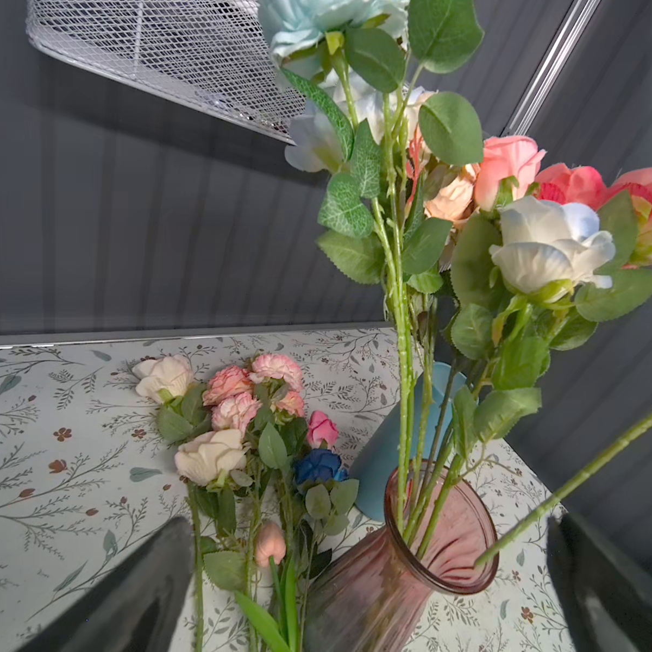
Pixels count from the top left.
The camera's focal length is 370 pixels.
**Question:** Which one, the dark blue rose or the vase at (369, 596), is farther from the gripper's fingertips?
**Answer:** the dark blue rose

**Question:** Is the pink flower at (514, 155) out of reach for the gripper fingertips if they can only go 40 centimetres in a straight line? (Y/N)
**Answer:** N

